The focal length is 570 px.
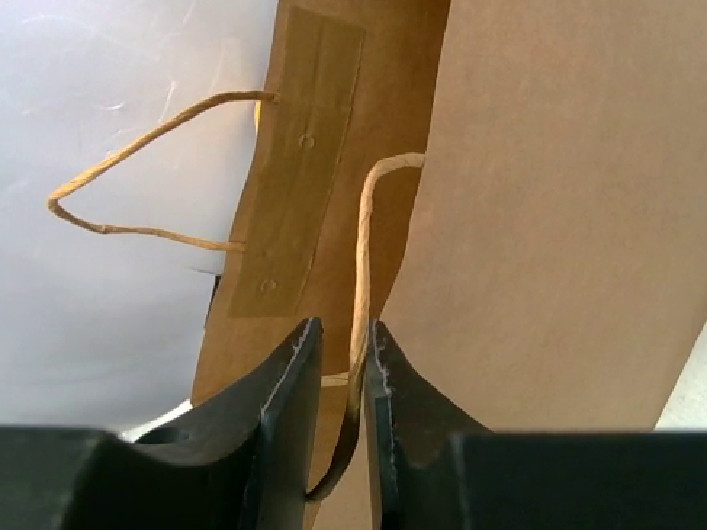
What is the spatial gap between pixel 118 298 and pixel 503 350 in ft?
2.413

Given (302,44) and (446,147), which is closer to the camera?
(446,147)

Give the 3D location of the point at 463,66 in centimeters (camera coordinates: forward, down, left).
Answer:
(16.6, -5.8, -3.2)

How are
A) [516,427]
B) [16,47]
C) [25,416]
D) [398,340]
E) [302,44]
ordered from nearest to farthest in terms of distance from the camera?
[398,340] → [302,44] → [516,427] → [16,47] → [25,416]

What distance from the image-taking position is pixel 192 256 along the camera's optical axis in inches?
35.07

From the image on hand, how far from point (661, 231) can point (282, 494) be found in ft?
0.889

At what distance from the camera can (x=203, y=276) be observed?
920mm

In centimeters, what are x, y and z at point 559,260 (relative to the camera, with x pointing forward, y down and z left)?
(23.9, -0.2, -8.7)

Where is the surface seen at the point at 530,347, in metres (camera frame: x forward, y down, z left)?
(0.252, 0.037, -0.079)

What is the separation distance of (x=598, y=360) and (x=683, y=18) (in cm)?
17.2

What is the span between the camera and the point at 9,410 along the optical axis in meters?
0.825

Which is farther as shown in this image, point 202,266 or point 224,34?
point 202,266

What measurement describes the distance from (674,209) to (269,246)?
0.206m

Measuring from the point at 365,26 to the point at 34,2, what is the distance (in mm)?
554

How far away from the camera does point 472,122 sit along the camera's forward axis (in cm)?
17.5

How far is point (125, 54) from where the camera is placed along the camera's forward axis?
70.8cm

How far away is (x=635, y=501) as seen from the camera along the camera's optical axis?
31 millimetres

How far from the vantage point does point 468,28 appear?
0.163 metres

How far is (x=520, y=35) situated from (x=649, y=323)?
0.223 meters

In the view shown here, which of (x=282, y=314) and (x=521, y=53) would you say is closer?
(x=521, y=53)

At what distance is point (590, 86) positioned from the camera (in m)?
0.202

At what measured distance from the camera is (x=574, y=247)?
0.794 feet

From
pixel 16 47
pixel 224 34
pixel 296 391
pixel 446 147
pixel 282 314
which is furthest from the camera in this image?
pixel 224 34
